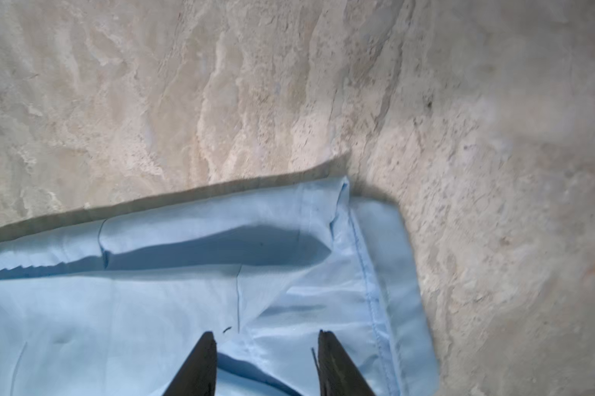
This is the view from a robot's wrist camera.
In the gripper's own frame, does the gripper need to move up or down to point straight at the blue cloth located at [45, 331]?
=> You'd move down.
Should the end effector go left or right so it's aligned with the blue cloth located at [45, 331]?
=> Looks like left.
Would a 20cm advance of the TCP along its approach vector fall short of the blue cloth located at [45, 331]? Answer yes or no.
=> No
